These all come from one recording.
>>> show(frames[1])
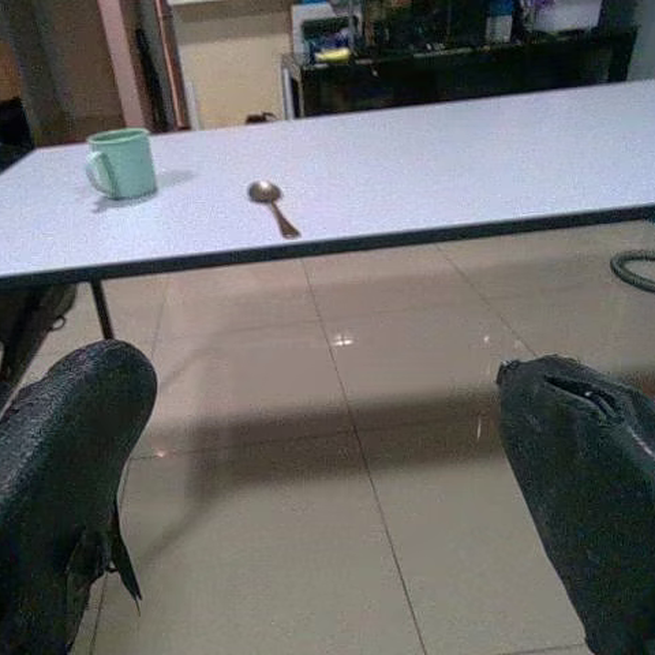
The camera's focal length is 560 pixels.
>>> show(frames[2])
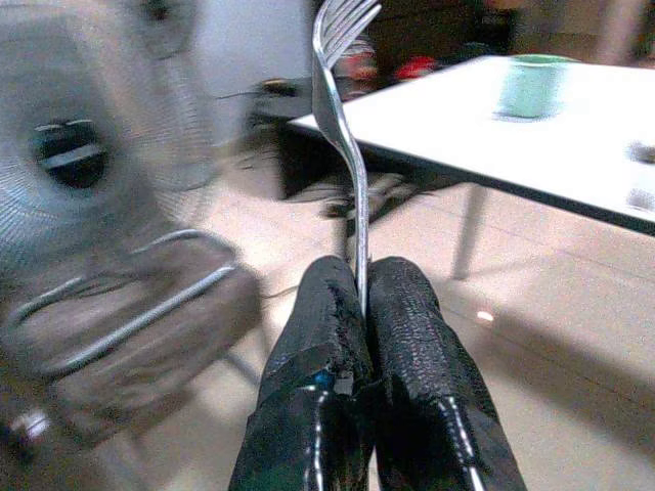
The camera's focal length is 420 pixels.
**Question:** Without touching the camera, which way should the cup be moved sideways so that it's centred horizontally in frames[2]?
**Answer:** left

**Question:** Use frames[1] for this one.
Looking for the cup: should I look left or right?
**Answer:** left

